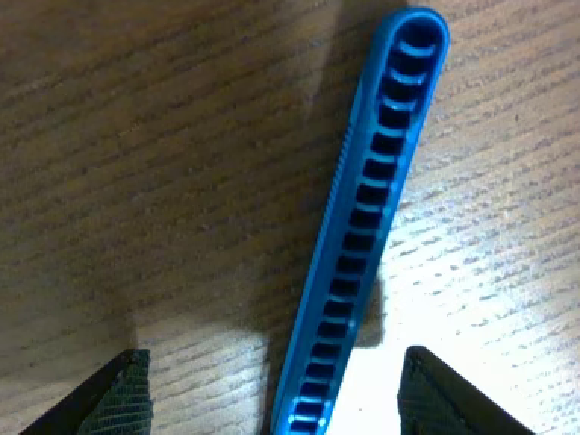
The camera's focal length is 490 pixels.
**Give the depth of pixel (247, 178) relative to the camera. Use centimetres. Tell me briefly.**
Pixel (247, 178) lies at roughly 9.0 cm from the camera.

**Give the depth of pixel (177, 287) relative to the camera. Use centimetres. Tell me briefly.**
Pixel (177, 287) lies at roughly 9.5 cm from the camera.

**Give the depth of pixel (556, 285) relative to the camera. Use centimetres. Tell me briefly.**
Pixel (556, 285) lies at roughly 11.0 cm from the camera.

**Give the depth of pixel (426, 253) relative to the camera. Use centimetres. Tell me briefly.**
Pixel (426, 253) lies at roughly 10.2 cm from the camera.

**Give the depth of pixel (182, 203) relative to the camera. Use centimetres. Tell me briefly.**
Pixel (182, 203) lies at roughly 8.9 cm from the camera.

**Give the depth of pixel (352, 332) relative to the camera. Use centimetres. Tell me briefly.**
Pixel (352, 332) lies at roughly 9.6 cm from the camera.

